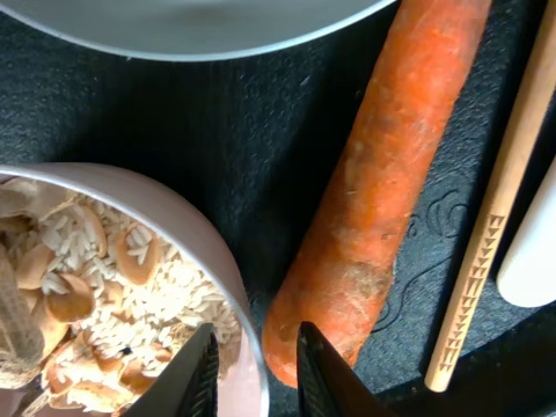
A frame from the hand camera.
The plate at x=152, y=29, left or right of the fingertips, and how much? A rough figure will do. Left 3 centimeters
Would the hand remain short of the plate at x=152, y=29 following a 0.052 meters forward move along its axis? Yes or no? No
